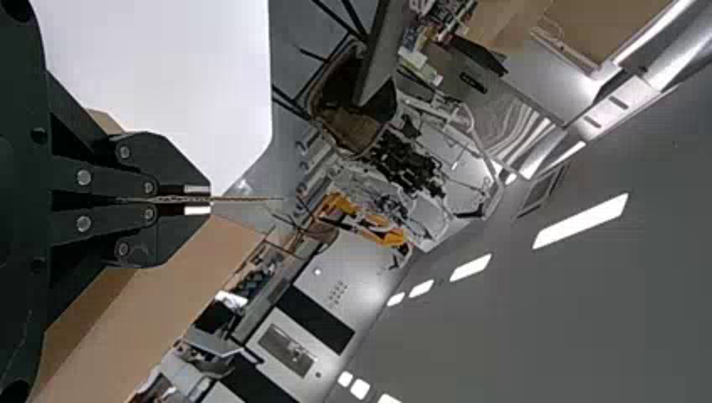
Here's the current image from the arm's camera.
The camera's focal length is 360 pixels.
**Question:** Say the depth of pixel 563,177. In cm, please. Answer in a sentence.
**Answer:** The camera sees pixel 563,177 at a depth of 476.2 cm.

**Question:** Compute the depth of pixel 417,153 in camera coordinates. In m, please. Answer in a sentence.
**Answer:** The depth of pixel 417,153 is 2.975 m.

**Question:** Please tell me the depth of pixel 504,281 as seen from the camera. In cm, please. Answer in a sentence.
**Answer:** Pixel 504,281 sits 442.9 cm from the camera.

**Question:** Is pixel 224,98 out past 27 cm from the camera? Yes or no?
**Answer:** yes

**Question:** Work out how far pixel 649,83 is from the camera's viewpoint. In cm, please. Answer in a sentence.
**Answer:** From where the picture was taken, pixel 649,83 is about 319.2 cm away.

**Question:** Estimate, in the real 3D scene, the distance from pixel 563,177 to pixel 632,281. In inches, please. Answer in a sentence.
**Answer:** Between pixel 563,177 and pixel 632,281, the distance is 99.5 in.

